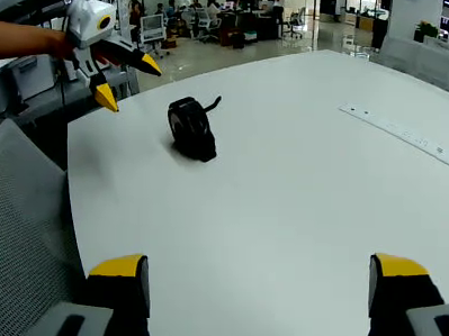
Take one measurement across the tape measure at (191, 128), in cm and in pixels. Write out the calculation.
Real size ≈ 9.1 cm
Edge pixels: (189, 155), (195, 99)
Size in the image = √((195 - 189)² + (155 - 99)²) = 56 px
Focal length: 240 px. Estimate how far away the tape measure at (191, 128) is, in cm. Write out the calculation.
Distance = focal length · real size / size in the image = 240 · 9.1 / 56 = 39.0 cm
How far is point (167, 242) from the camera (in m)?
0.250
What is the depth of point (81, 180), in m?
0.326
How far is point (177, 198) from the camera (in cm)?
30.9
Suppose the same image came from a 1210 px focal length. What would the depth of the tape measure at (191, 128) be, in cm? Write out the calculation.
Distance = focal length · real size / size in the image = 1210 · 9.1 / 56 = 196.6 cm
